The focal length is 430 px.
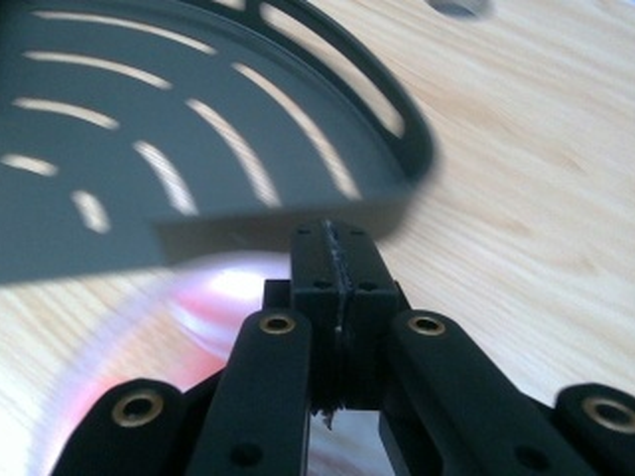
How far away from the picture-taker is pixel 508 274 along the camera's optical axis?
208mm

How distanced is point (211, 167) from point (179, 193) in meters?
0.022

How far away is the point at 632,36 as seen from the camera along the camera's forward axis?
31.8 cm

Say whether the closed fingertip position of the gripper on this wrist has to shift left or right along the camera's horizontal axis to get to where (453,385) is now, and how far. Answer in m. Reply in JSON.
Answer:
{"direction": "right", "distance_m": 0.019}

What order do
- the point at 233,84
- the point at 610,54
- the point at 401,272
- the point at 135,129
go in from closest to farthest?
1. the point at 401,272
2. the point at 135,129
3. the point at 233,84
4. the point at 610,54

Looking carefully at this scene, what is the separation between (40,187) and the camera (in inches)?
7.78

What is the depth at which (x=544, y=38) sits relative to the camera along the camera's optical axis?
0.306m

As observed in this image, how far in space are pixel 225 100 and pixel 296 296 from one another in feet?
0.626

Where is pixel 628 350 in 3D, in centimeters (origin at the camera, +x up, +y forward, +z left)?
(-4.8, 19.6, -13.3)

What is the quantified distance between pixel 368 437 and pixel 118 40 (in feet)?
0.858

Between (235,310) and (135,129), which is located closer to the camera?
(235,310)

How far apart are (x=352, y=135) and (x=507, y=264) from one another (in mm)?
101

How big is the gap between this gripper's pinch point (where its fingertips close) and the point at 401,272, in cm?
9.6

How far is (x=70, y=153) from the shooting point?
0.210m

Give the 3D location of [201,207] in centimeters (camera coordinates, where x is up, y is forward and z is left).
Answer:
(1.5, 20.3, 5.6)

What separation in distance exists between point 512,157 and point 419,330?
20.4 centimetres

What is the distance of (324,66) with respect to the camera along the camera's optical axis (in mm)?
248

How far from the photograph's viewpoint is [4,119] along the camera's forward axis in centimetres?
21.6

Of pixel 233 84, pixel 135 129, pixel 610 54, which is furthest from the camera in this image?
pixel 610 54

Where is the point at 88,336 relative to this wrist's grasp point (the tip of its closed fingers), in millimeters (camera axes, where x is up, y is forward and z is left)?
(-33, 55, 93)

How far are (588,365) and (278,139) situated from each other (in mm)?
176

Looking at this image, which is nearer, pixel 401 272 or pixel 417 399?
pixel 417 399

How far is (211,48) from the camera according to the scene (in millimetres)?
261

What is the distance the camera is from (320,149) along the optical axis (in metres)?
0.230

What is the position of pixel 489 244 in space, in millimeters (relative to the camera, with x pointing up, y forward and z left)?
(-3, 214, -82)

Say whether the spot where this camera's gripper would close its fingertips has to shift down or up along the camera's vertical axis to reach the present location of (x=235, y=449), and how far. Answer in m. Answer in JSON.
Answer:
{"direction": "down", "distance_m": 0.018}

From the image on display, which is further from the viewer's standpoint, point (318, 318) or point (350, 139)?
point (350, 139)
